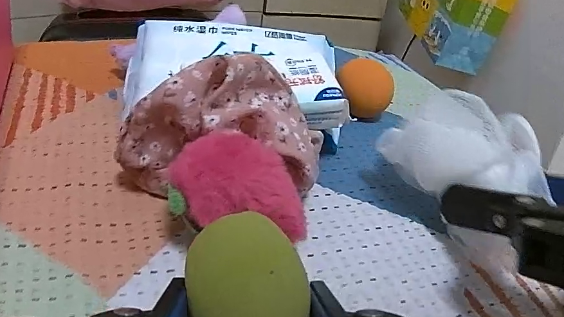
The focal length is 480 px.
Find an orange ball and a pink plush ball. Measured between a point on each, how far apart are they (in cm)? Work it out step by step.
Orange ball: at (363, 87), depth ~ 29.6 cm
Pink plush ball: at (239, 181), depth ~ 17.0 cm
Difference across the image ~ 9.8 cm
Depth difference = 29.6 - 17.0 = 12.6 cm
Total distance = sqrt(difference across the image**2 + depth difference**2) = sqrt(9.8**2 + 12.6**2) = 16.0 cm
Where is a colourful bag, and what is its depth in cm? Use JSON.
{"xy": [456, 1], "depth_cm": 76.0}
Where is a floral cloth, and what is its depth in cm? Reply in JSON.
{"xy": [225, 98], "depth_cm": 18.9}
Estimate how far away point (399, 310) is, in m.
0.177
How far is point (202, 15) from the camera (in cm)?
93.1
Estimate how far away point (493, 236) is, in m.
0.174
